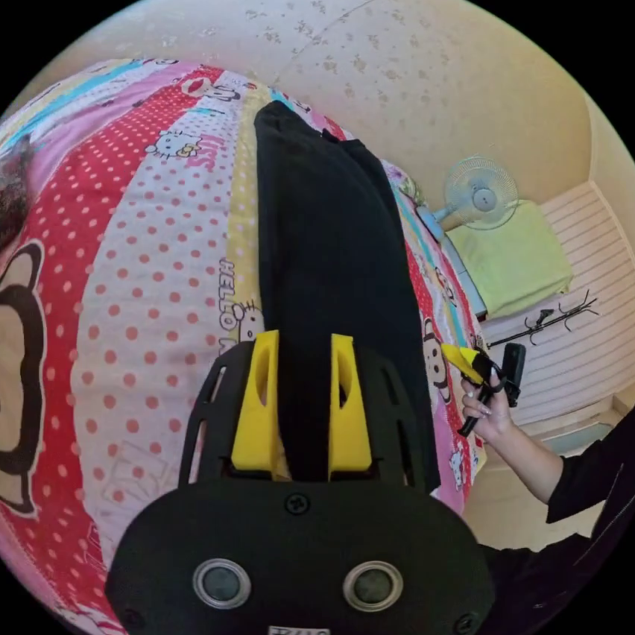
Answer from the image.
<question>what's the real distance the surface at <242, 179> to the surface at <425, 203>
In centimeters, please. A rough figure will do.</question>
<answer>146 cm.</answer>
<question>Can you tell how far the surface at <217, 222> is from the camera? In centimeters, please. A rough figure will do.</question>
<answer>19 cm.</answer>
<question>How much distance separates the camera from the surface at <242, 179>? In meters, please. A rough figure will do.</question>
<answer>0.23 m.</answer>
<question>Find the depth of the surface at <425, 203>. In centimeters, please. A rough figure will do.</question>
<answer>124 cm.</answer>
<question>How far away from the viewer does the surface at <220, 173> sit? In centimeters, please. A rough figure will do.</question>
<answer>21 cm.</answer>
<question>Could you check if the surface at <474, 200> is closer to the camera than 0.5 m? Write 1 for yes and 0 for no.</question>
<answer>0</answer>
